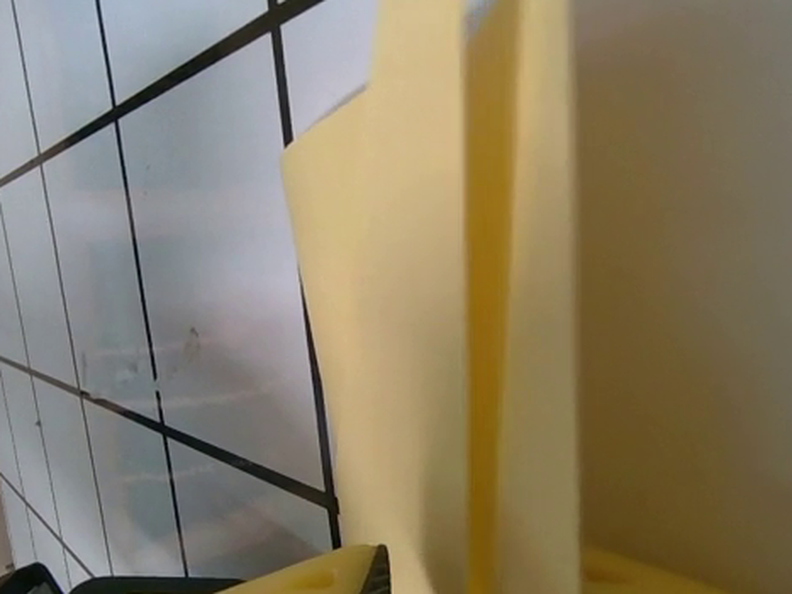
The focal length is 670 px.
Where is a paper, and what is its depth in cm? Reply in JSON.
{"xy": [433, 187], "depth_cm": 9.8}
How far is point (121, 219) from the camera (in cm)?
21.5
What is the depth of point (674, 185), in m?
0.076
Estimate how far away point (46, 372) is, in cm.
33.6
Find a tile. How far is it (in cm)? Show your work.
Position in the image: (202, 145)
Opposite edges: (195, 79), (240, 453)
Apparent size = sqrt((240 - 195)^2 + (453 - 79)^2) = 377 px
True size ≈ 9.4 cm
Distance = focal length * true size / apparent size = 670 * 9.4 / 377 = 16.7 cm
